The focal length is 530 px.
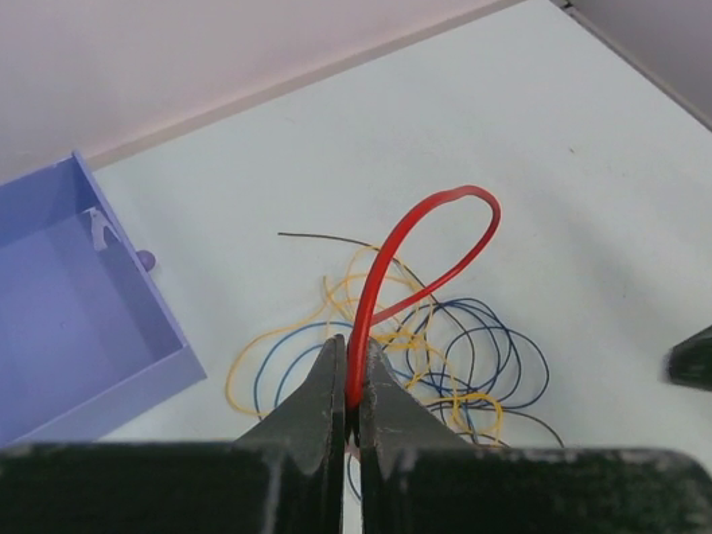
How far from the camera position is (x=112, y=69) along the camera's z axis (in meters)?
0.517

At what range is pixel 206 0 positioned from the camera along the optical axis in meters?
0.519

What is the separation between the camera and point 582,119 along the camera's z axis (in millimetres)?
627

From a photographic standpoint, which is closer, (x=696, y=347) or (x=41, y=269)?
(x=696, y=347)

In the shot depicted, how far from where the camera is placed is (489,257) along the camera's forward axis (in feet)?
1.710

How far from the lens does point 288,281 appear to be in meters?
0.497

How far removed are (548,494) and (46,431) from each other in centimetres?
40.6

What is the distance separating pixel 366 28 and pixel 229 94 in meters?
0.193

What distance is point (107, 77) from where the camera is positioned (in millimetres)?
520

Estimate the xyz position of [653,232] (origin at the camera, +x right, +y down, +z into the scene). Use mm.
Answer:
(312, -37, 547)

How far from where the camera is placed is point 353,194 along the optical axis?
1.815 feet

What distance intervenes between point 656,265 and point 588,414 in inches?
7.23

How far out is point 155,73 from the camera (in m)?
0.546

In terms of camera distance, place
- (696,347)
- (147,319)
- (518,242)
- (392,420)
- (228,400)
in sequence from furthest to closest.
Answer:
1. (518,242)
2. (147,319)
3. (228,400)
4. (696,347)
5. (392,420)

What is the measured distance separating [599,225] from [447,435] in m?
0.530

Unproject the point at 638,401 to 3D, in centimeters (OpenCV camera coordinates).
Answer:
(24.9, 11.8, 45.3)

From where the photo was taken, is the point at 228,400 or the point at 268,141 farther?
the point at 268,141
